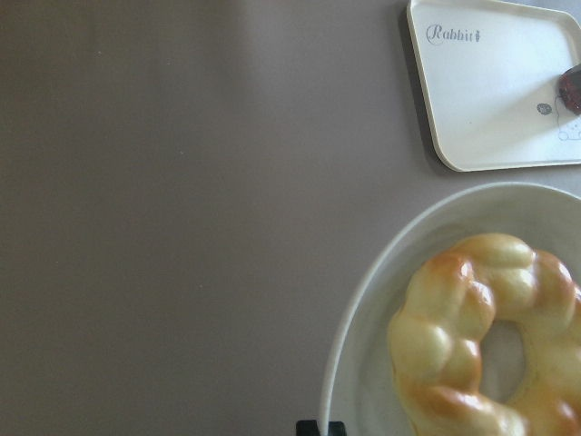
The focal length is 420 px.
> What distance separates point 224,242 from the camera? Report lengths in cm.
Roughly 36.4 cm.
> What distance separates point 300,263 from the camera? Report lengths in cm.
Roughly 38.5 cm.
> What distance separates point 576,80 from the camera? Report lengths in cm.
Roughly 54.8 cm.
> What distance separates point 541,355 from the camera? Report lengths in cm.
Roughly 19.0 cm.
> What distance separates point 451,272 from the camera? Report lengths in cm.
Roughly 17.7 cm.
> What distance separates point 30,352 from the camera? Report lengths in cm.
Roughly 29.9 cm.
